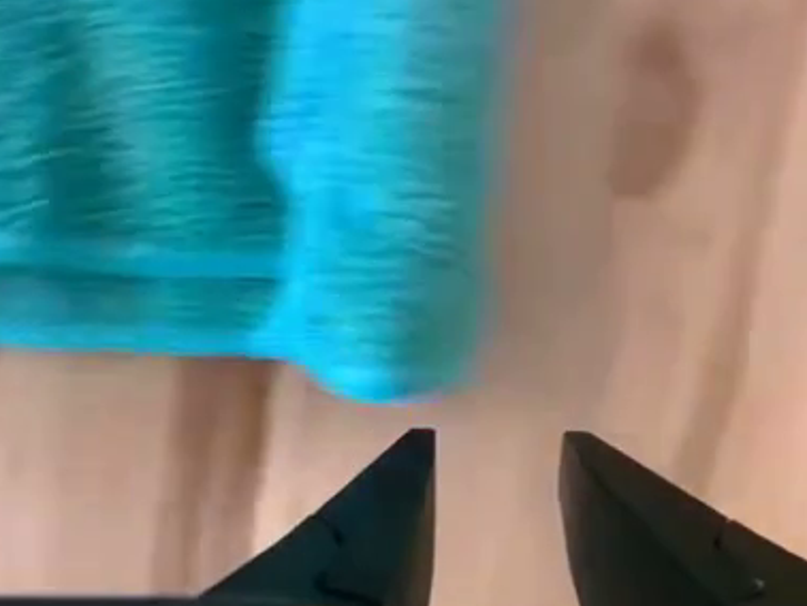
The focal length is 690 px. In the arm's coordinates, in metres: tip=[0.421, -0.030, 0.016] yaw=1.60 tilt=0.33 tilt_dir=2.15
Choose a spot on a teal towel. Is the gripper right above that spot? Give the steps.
Teal towel: at (135, 154)
Where the gripper would land: (468, 426)
Error right in the picture ~ -0.054 m
Error up in the picture ~ 0.048 m
Picture right, in the arm's axes = (cos(yaw), sin(yaw)) = (cos(1.60), sin(1.60)) = (-0.029, 1.000)
Picture up, in the arm's axes = (-sin(yaw), cos(yaw)) = (-1.000, -0.029)
Move = error right * picture right + error up * picture up = -0.054 * (-0.029, 1.000) + 0.048 * (-1.000, -0.029) = (-0.046, -0.055) m
Goal = tip + move = (0.421, -0.030) + (-0.046, -0.055) = (0.375, -0.085) m
Length of the move = sqrt((-0.046)**2 + (-0.055)**2) = 0.072 m
Lined up (within 0.02 m)? 0.072 >= 0.02, so no
